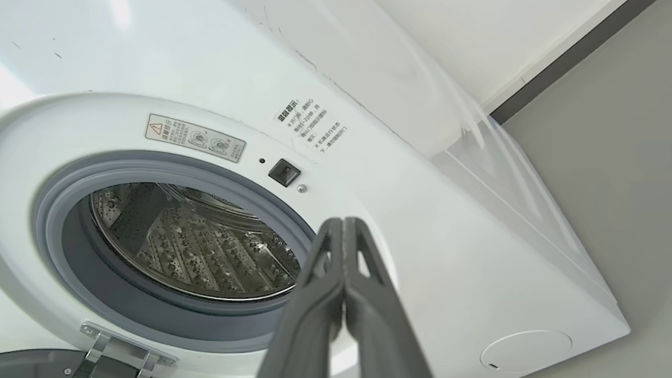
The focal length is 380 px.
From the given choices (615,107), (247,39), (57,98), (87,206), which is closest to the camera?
(247,39)

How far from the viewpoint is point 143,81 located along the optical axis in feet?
0.898

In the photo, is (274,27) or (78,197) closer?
(274,27)

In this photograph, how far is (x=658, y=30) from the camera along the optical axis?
690 millimetres

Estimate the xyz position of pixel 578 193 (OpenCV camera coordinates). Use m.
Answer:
(0.426, 0.007, 0.644)

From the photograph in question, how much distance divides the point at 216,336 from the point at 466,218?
0.408m

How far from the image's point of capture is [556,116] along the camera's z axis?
2.605ft

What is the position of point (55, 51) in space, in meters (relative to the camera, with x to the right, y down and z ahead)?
(-0.200, -0.098, 0.265)

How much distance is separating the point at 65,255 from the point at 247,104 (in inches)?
12.84

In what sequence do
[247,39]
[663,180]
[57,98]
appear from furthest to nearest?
[663,180] > [57,98] > [247,39]

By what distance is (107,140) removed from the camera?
0.329 m

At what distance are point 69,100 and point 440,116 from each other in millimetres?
376

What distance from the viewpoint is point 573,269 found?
0.420 metres

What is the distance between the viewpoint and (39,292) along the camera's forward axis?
1.576ft

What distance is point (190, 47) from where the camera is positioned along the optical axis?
257 mm

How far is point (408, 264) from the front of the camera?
0.375 metres

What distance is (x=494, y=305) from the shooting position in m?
0.412

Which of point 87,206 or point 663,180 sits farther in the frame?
point 663,180

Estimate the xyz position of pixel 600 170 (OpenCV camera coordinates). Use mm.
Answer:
(459, -33, 635)

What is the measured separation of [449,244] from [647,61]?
25.00 inches

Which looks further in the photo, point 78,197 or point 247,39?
point 78,197

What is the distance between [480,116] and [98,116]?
63.0 cm

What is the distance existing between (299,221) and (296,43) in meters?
0.174
